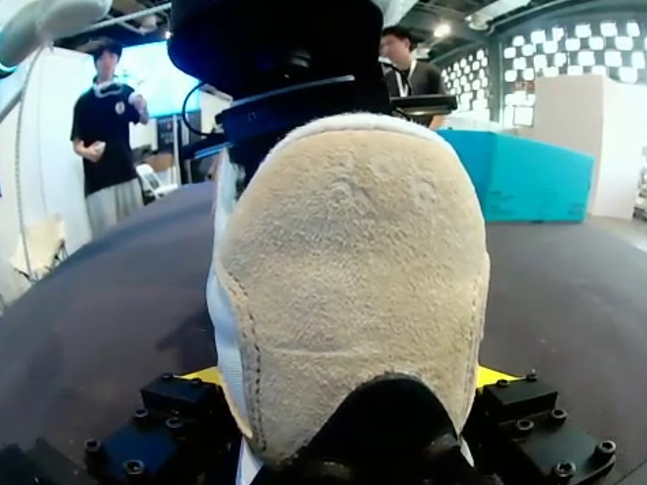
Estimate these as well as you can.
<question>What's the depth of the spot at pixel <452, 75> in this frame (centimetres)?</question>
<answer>549cm</answer>
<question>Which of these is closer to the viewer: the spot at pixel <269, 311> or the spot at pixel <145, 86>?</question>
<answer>the spot at pixel <269, 311></answer>
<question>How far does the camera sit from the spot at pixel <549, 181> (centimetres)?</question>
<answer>37cm</answer>
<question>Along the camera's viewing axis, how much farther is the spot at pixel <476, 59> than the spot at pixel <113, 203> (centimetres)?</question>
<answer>348cm</answer>
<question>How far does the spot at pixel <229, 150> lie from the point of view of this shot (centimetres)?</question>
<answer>13cm</answer>
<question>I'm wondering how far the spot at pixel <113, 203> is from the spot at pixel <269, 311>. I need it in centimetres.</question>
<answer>167cm</answer>
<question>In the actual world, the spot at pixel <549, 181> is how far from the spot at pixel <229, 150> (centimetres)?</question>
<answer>49cm</answer>
